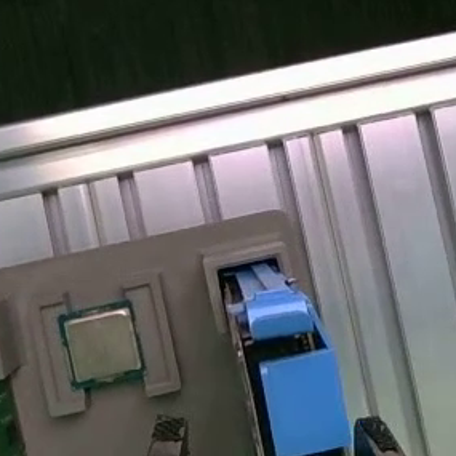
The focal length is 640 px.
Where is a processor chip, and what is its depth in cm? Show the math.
Location: (98, 333)
Endpoints: (94, 309), (109, 381)
Size in the image = √((109 - 94)² + (381 - 309)²) = 74 px
Real size ≈ 3.5 cm
Distance from the camera = focal length × real size / size in the image = 640 × 3.5 / 74 = 30.3 cm
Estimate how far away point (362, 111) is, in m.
0.330
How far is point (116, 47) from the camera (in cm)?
114.3
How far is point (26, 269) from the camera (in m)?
0.314
